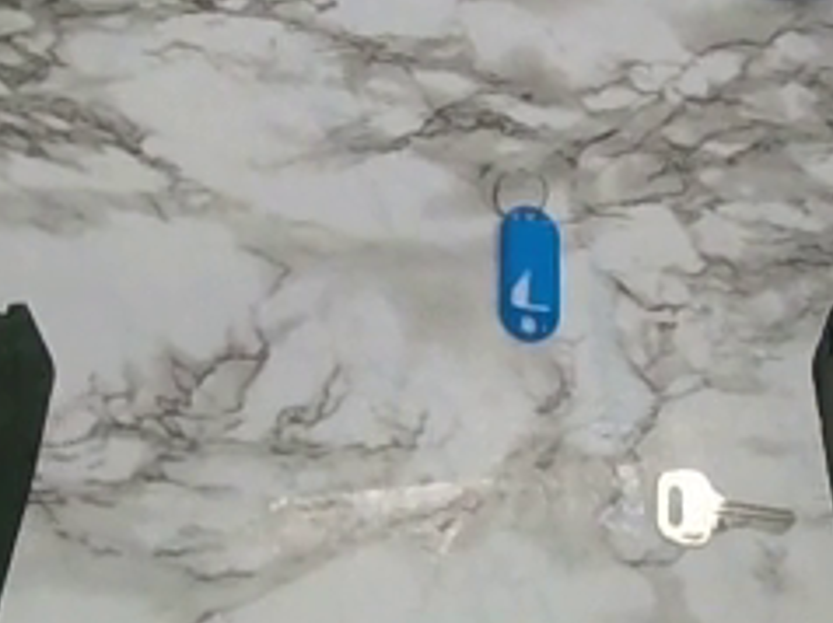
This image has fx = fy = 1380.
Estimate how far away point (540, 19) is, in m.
0.53
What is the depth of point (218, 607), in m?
0.40
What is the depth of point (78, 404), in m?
0.41
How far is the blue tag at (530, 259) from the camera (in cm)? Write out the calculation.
Real size ≈ 4.7 cm
Edge pixels: (530, 208), (530, 341)
Size in pixels = 341 - 208 = 133 px
Distance = focal length * real size / size in pixels = 1380 * 4.7 / 133 = 48.8 cm
